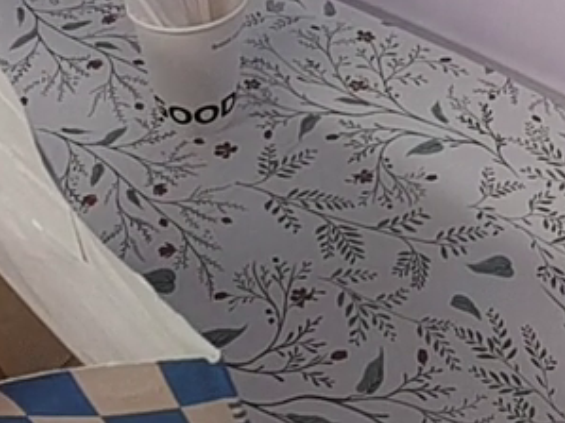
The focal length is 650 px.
Which has the lower depth value, the spot at pixel (414,106) or the spot at pixel (256,252)? Answer: the spot at pixel (256,252)
Which has the lower depth value, the spot at pixel (443,312) or the spot at pixel (324,172)? Answer: the spot at pixel (443,312)
Quick check: how far is the spot at pixel (324,172) from the spot at pixel (414,106), in m? Answer: 0.109 m
camera to the spot at pixel (222,246) distance pls
Report lengths in m. Answer: 0.432 m
Guess how far the spot at pixel (445,250) is from the lens. Report lengths in m. Answer: 0.427 m
